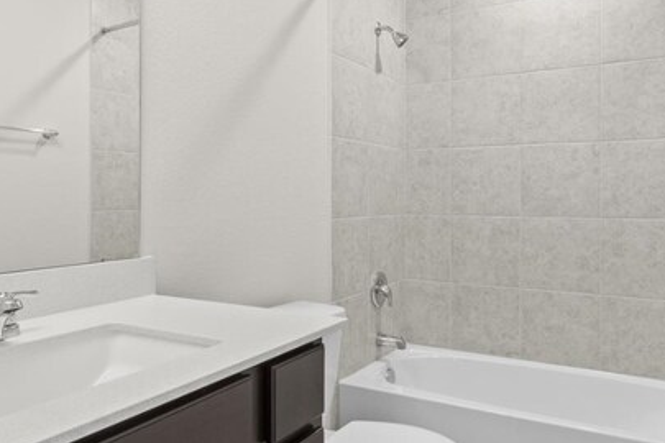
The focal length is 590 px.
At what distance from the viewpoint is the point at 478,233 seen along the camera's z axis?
2934 mm

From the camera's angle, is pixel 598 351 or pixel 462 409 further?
pixel 598 351

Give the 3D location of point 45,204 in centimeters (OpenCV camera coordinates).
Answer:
(-65, -4, 131)

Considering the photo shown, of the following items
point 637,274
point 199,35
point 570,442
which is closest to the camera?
point 199,35

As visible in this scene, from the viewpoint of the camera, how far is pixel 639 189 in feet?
8.45

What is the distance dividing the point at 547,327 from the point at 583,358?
0.20 meters

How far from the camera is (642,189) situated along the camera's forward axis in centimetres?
257

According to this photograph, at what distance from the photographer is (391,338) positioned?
9.11 ft

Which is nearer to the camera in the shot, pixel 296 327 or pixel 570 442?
pixel 296 327

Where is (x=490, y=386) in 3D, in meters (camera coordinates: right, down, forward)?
(0.73, 0.77, 2.79)

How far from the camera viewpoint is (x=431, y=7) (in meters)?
3.01

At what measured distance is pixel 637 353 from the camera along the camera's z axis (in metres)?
2.60

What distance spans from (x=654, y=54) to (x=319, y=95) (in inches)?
56.5

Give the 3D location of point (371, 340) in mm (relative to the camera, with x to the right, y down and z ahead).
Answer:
(181, 555, 2756)

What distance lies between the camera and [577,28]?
2678 millimetres

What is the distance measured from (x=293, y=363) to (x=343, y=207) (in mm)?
1428

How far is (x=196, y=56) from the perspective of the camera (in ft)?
5.56

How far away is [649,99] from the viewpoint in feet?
8.36

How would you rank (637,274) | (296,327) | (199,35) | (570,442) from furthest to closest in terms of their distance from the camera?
(637,274)
(570,442)
(199,35)
(296,327)

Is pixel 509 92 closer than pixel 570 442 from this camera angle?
No

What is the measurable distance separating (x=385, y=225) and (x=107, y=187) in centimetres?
162

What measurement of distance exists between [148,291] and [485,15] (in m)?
2.15

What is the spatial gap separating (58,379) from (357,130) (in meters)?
1.78
